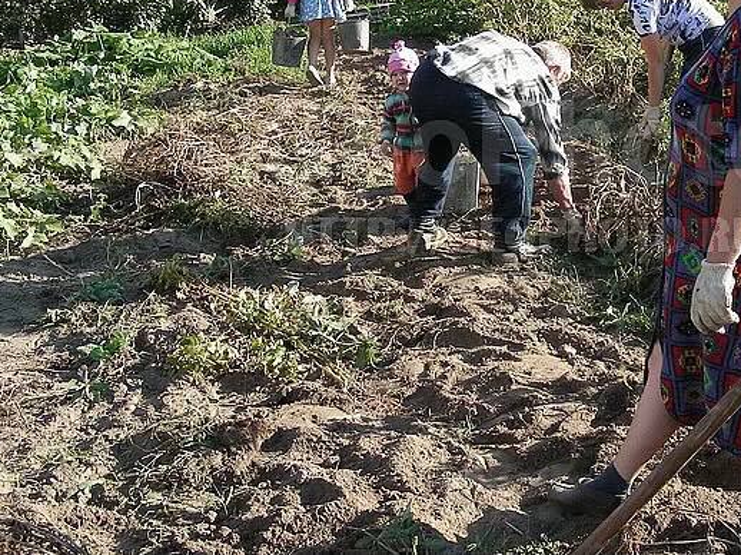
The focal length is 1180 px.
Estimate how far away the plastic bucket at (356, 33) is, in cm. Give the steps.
Edges: (353, 13), (353, 53)
Real span ≈ 34.0 cm
Apparent span = 53 − 13 = 40 px
Distance from the camera = focal length × real span ÷ apparent span = 1180 × 34.0 ÷ 40 = 1003.0 cm
